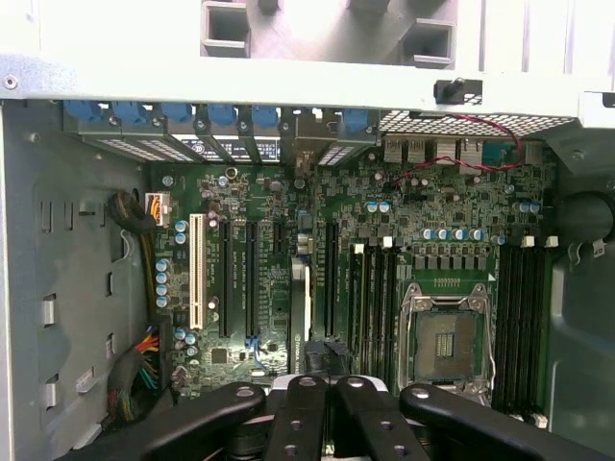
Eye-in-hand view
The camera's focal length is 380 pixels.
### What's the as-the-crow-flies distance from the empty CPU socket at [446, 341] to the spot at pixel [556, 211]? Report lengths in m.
0.140 m.

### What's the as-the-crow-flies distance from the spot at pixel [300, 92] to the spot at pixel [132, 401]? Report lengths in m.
0.207 m.

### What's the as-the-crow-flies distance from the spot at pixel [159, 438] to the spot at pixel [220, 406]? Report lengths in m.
0.016 m.

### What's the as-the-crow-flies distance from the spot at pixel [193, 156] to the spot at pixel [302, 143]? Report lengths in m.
0.092 m.

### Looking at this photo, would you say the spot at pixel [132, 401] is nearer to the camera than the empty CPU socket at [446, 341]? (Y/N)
Y.

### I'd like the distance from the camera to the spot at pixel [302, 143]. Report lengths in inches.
7.6 in.

